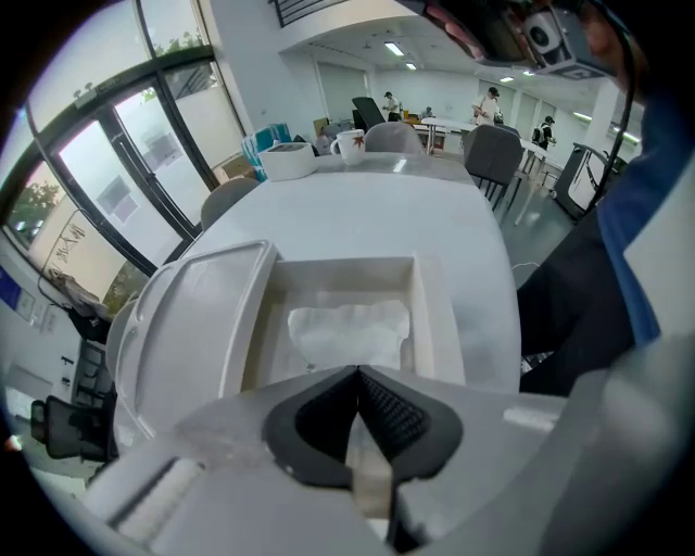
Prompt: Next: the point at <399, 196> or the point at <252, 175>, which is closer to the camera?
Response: the point at <399, 196>

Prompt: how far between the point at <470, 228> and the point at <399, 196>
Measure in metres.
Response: around 0.136 m

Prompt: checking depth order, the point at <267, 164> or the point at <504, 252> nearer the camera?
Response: the point at <504, 252>

